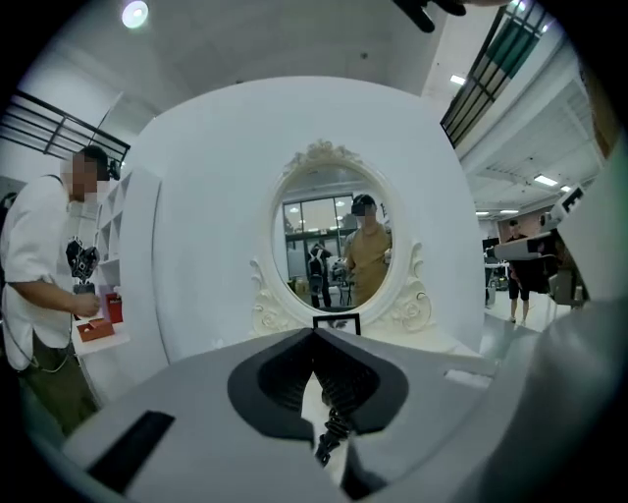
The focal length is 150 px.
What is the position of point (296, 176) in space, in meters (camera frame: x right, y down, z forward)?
(-0.069, -0.304, 0.560)

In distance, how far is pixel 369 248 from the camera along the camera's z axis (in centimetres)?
54.0

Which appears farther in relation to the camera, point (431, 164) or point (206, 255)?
point (206, 255)

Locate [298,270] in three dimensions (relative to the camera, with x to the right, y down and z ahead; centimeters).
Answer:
(-6.1, 7.9, 58.9)

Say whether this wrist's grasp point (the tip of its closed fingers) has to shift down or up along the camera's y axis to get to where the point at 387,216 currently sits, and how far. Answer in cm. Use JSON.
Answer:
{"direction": "up", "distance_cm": 18.0}

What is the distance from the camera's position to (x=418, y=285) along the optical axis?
0.45 metres

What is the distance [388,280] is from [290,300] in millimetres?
355

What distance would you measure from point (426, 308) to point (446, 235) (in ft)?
1.00

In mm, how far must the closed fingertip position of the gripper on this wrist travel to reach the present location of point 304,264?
483

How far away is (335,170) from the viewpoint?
0.56 meters

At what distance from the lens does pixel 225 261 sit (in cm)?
63.2

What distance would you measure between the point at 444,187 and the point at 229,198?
3.304 feet

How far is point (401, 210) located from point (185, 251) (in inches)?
42.51

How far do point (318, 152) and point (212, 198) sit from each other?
0.59m

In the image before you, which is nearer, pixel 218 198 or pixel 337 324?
pixel 337 324

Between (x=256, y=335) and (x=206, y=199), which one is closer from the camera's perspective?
(x=256, y=335)

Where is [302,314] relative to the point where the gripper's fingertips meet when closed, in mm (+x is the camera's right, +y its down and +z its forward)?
(-48, 178, 400)

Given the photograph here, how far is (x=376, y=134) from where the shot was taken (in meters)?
0.56

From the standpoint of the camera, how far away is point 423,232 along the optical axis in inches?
19.63

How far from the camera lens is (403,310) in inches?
17.84

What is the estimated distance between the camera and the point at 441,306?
17.92 inches

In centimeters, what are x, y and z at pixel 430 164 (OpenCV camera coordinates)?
(52.2, -39.0, 50.7)

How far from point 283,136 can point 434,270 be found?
92.1 cm

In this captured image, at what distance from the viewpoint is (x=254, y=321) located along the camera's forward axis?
1.751 ft

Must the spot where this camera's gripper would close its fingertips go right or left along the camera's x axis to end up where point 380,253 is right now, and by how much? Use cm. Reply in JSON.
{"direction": "right", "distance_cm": 23.9}
